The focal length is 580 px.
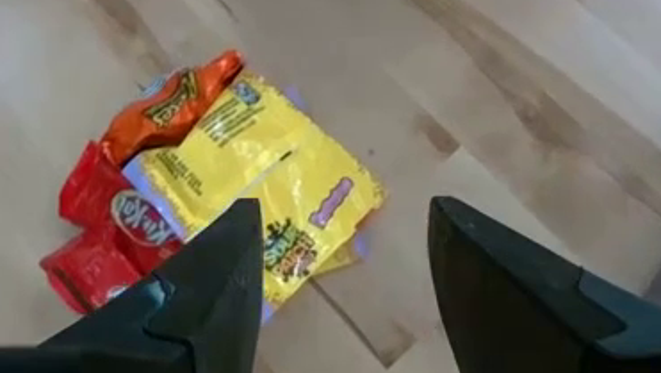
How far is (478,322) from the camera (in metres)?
0.093

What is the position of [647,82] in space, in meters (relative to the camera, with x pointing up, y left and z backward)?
(0.046, -0.139, -0.257)

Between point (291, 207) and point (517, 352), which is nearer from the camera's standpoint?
point (517, 352)

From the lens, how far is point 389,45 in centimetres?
26.4

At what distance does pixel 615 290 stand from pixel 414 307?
0.171 m

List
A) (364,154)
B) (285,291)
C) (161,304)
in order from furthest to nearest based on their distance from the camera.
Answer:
1. (364,154)
2. (285,291)
3. (161,304)

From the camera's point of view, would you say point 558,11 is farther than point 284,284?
Yes

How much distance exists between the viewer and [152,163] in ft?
0.753

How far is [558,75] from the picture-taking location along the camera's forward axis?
0.849ft

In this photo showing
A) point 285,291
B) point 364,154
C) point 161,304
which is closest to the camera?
point 161,304

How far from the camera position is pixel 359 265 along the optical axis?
9.71 inches

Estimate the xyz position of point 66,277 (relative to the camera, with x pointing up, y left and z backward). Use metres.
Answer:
(-0.036, 0.104, -0.229)

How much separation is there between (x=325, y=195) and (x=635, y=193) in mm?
130

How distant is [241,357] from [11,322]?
0.206 meters

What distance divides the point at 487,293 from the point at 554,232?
17.2 cm

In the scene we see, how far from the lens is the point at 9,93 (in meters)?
0.266

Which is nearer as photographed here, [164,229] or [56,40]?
[164,229]

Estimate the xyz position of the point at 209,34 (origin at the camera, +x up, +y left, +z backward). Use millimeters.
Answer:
(72, 57, -268)

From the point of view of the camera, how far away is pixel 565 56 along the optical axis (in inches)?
10.25

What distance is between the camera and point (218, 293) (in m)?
0.070

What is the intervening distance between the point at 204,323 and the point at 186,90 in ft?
0.646

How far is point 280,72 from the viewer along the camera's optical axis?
0.864 feet
